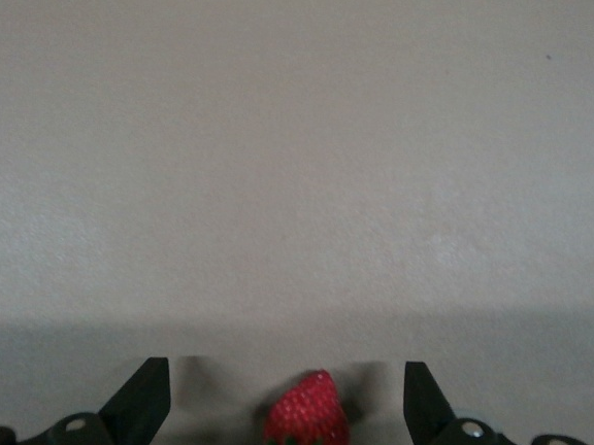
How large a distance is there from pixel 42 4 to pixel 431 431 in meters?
0.224

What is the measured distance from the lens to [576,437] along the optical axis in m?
0.159

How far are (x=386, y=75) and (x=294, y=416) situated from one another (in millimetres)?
149

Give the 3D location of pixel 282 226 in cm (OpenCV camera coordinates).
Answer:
(-0.6, 0.2, 16.8)

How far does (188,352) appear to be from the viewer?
0.156 m

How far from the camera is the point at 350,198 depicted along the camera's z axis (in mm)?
172

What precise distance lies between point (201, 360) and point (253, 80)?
0.394 feet

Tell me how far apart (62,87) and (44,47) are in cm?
1.9

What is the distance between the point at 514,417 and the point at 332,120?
0.148m

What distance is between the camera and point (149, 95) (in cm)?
17.4

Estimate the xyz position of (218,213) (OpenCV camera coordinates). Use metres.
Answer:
(-0.032, -0.004, 0.167)

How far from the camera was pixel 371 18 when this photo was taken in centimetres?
18.8

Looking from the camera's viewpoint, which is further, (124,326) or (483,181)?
(483,181)

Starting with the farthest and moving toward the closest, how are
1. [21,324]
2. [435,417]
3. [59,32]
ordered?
[59,32]
[21,324]
[435,417]

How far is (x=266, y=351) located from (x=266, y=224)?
0.052m

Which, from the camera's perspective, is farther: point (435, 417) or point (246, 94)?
point (246, 94)

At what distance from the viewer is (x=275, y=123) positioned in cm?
17.6

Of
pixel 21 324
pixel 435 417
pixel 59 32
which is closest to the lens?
pixel 435 417

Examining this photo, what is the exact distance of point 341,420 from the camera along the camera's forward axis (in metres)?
0.140

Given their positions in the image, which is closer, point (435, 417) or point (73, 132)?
point (435, 417)

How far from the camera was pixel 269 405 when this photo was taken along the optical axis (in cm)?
15.5

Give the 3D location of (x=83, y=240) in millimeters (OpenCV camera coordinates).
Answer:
(-85, 7, 161)

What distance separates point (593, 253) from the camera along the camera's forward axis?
175 millimetres
